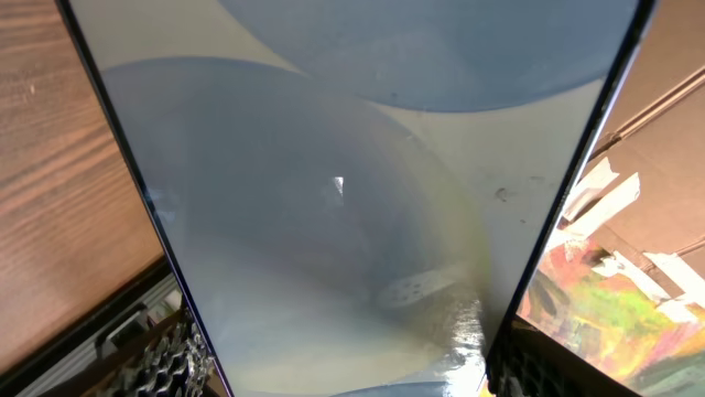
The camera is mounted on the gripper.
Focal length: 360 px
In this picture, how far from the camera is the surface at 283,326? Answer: 0.083m
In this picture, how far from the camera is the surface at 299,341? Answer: 0.086m
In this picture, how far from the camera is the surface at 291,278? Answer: 0.075m
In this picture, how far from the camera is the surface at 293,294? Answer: 0.077m
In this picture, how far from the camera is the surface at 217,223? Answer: 0.067m
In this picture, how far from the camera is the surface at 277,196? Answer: 0.064m
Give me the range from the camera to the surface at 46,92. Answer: 0.137m
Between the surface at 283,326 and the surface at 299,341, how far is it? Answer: 0.006m
